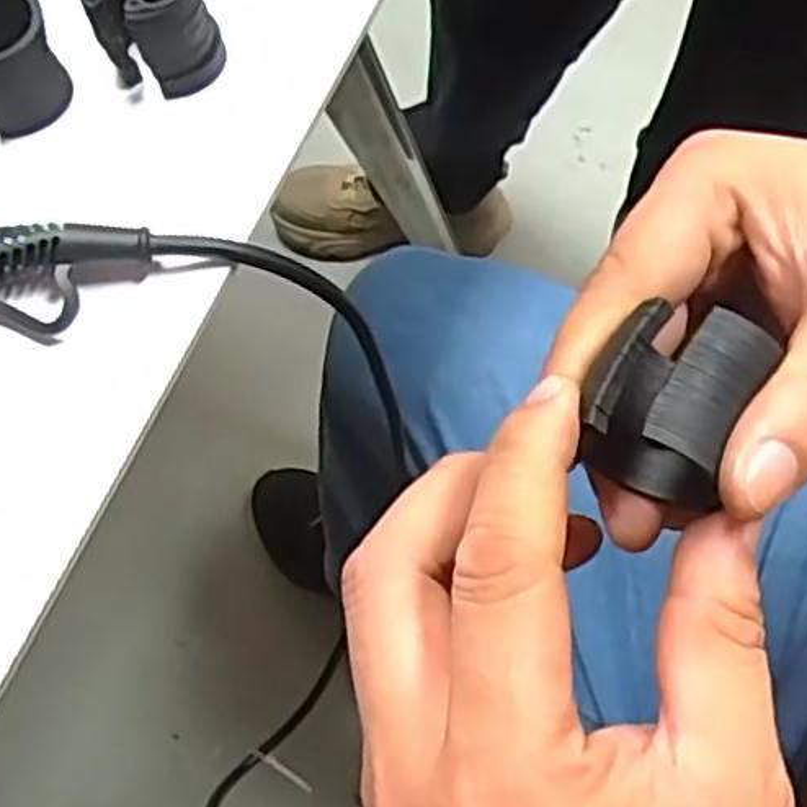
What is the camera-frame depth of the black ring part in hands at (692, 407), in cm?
21.8
